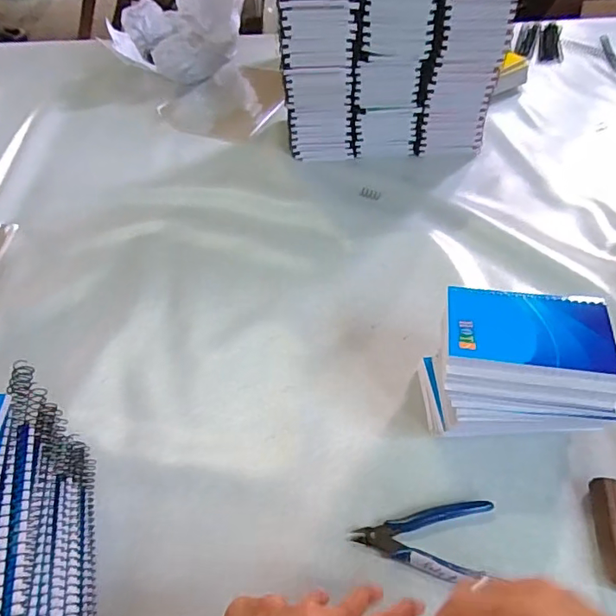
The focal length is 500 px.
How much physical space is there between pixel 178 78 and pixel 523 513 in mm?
918

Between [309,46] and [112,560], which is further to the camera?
[309,46]

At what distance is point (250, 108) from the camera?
1.08m

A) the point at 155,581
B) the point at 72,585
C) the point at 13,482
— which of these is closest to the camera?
the point at 13,482

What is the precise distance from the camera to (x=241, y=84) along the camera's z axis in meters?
1.08

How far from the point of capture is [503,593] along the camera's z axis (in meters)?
0.26

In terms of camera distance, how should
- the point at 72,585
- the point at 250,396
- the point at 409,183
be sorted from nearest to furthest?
the point at 72,585 → the point at 250,396 → the point at 409,183

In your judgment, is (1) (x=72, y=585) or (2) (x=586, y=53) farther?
(2) (x=586, y=53)

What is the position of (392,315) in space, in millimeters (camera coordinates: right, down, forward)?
(96, 10, 566)

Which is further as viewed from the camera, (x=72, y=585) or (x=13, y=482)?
(x=72, y=585)

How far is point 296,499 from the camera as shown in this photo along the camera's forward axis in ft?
1.38

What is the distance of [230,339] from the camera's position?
0.55 meters

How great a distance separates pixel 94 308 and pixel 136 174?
0.972ft

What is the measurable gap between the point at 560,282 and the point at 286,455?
38.8 cm

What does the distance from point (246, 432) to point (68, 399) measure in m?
0.19

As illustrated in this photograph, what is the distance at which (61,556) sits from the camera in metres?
0.33

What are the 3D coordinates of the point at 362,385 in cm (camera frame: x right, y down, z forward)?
(5.6, 8.0, 50.3)

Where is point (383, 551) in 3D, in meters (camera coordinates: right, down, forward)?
(0.060, 0.195, 0.384)

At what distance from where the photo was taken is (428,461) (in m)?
0.44

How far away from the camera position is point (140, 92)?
39.46 inches

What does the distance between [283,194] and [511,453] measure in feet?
1.52

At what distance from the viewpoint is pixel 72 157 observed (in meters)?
0.85

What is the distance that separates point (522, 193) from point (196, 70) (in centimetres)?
63.1
